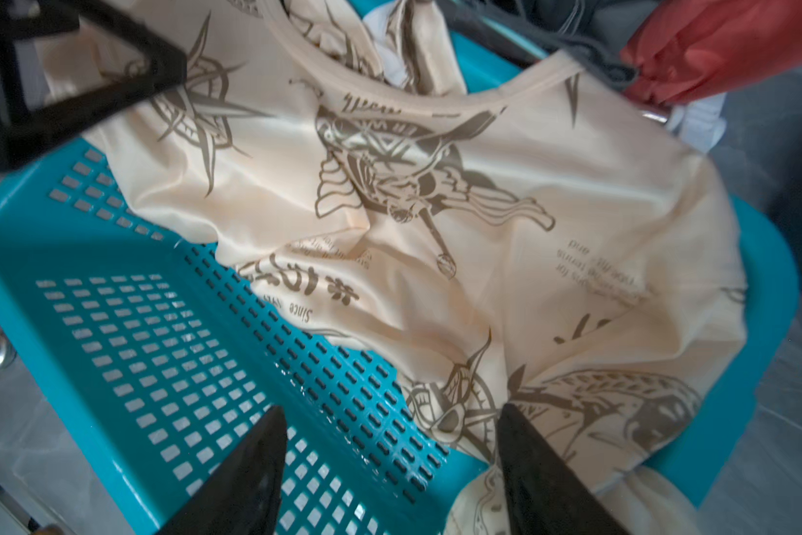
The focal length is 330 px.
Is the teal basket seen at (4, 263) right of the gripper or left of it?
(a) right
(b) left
b
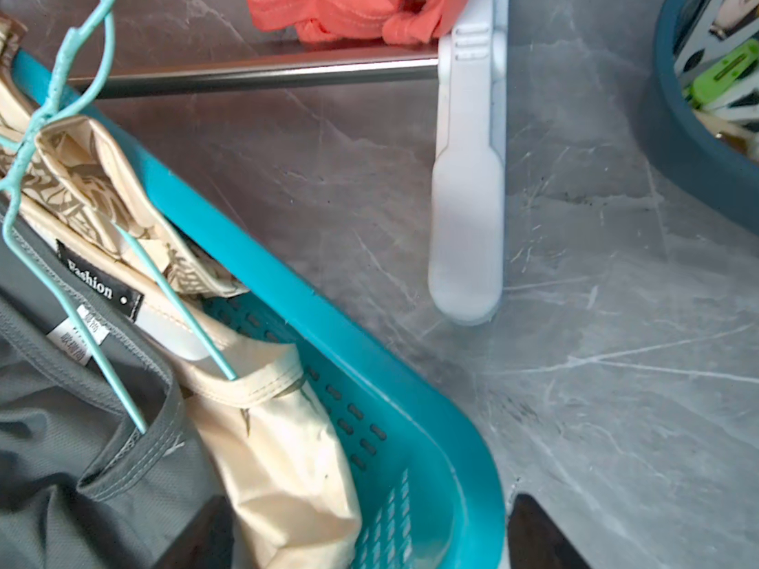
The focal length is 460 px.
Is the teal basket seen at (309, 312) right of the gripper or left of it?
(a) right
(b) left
b
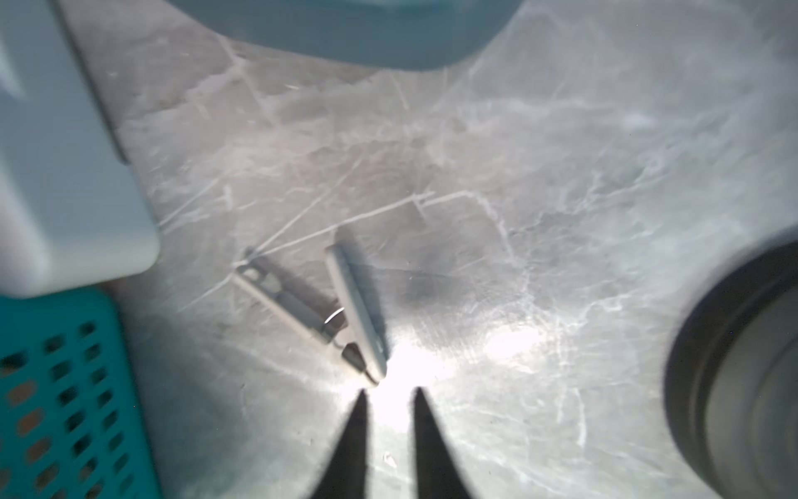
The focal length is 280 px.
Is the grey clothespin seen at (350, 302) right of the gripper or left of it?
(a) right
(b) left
b
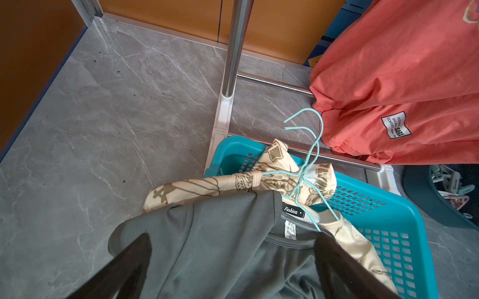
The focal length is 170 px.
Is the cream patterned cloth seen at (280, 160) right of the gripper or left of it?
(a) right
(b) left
a
